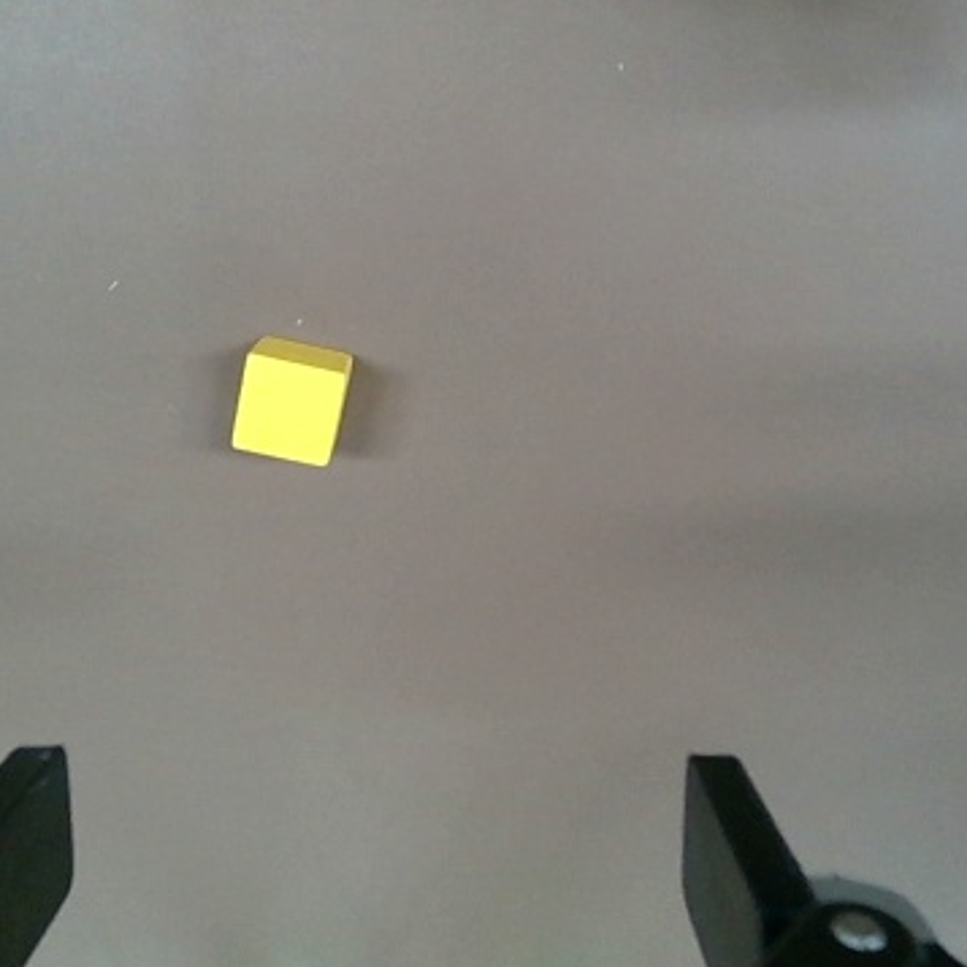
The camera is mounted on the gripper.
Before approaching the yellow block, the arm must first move 6 cm left and 3 cm up.
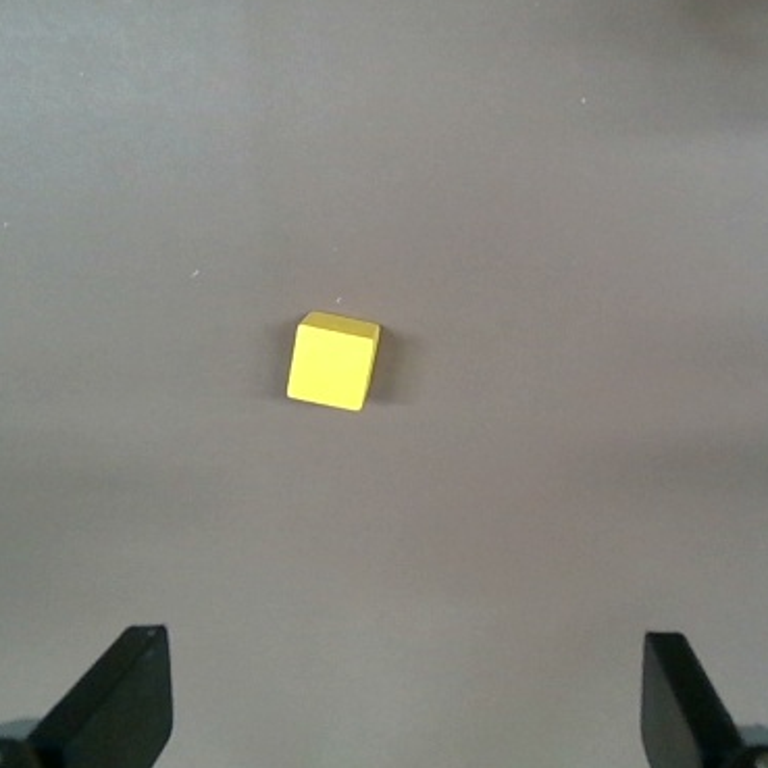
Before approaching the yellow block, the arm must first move 7 cm left and 3 cm up.
